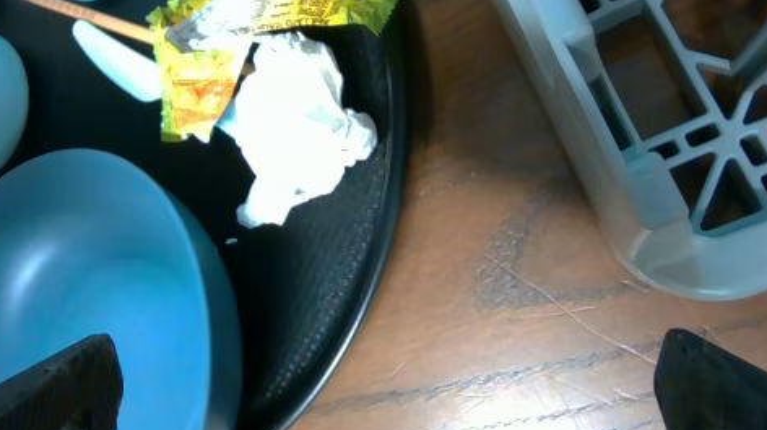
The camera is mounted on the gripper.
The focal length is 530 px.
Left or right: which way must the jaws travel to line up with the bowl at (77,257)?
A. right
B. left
B
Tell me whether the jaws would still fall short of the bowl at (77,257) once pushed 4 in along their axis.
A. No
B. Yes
B
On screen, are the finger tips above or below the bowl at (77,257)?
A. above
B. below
B
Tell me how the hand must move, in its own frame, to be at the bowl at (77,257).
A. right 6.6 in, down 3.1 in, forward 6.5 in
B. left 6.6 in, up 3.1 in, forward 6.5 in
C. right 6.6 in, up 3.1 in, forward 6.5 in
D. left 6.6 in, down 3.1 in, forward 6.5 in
D
